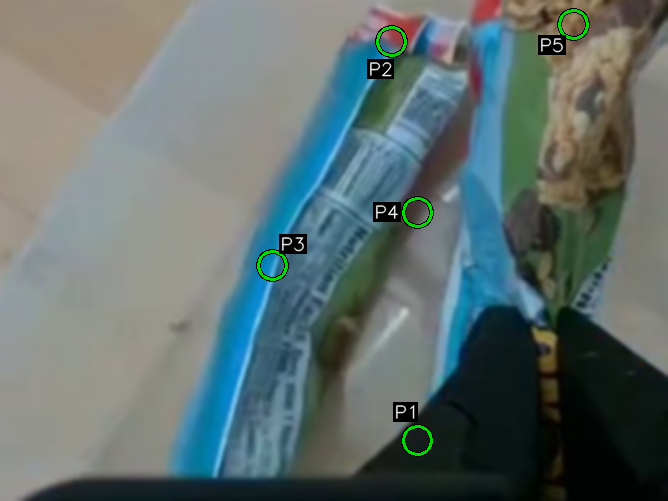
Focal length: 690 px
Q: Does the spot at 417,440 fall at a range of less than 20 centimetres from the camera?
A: Yep.
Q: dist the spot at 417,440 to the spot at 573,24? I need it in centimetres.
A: 7.1 centimetres.
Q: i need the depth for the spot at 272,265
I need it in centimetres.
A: 14.5 centimetres.
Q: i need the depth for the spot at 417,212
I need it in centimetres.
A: 17.6 centimetres.
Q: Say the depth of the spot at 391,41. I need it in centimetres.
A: 17.0 centimetres.
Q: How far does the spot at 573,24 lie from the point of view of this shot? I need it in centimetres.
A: 10.2 centimetres.
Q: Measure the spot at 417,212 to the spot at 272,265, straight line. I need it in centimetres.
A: 4.7 centimetres.
